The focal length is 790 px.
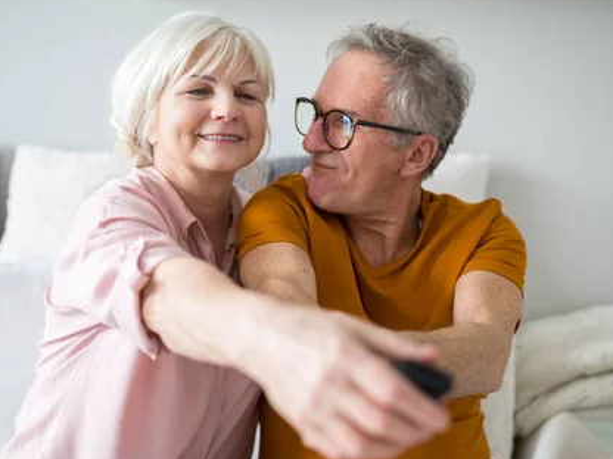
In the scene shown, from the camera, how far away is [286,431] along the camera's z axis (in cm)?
138

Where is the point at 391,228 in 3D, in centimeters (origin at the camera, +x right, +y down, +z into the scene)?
(16, 0, 152)

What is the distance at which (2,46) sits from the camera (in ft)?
8.63

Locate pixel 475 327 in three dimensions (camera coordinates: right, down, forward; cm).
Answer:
(27, 15, 124)

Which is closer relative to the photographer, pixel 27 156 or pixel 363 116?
pixel 363 116

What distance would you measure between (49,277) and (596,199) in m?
1.70

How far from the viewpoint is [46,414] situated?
4.34 feet

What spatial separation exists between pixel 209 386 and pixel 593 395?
48.0 inches

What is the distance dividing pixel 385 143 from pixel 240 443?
61cm

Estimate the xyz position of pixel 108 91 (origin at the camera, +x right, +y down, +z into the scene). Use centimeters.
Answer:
(-64, -44, 259)

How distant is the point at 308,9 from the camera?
255 cm

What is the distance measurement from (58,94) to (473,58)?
4.43ft

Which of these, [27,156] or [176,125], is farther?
[27,156]

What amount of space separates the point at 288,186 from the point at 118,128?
12.7 inches

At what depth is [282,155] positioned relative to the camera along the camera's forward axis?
8.47 ft

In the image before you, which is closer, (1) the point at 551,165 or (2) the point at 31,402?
(2) the point at 31,402

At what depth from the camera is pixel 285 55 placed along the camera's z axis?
256 centimetres

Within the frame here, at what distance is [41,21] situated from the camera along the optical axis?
2.61m

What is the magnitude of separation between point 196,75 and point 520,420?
1317mm

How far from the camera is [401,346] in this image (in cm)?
70

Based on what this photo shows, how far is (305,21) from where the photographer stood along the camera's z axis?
255 centimetres
